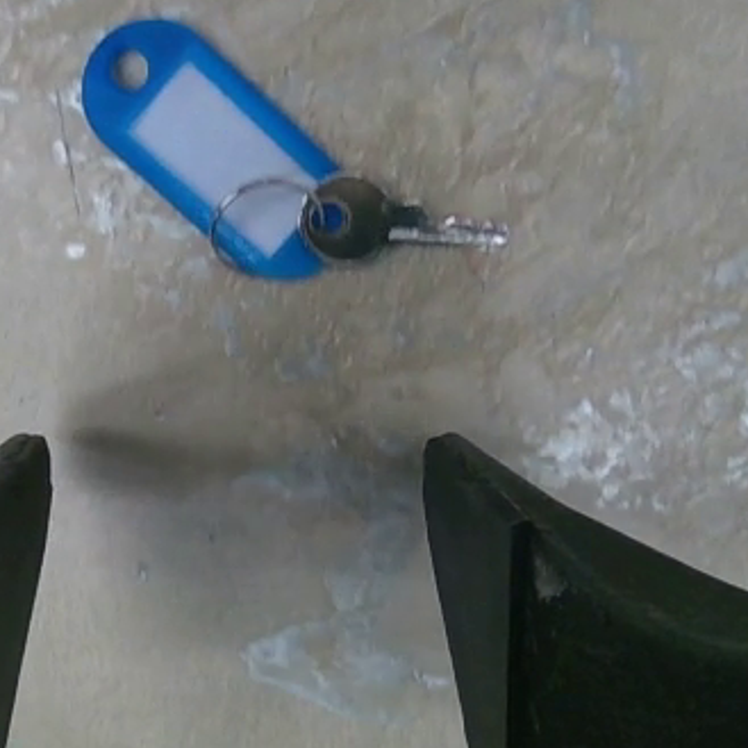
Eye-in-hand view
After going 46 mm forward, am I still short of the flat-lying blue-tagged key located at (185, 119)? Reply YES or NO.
NO
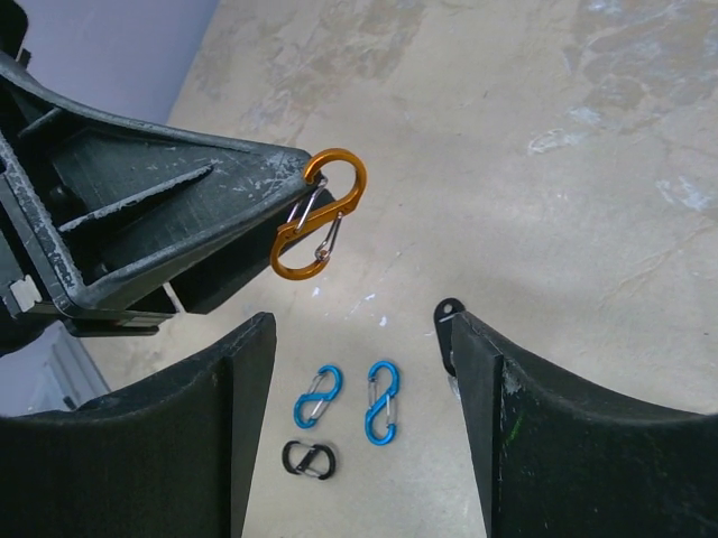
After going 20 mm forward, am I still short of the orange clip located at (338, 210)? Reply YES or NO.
YES
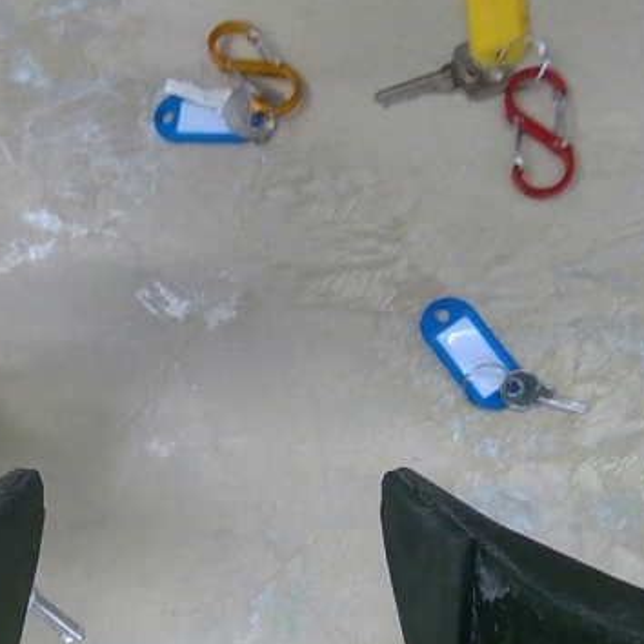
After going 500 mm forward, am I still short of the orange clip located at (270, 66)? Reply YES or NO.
NO
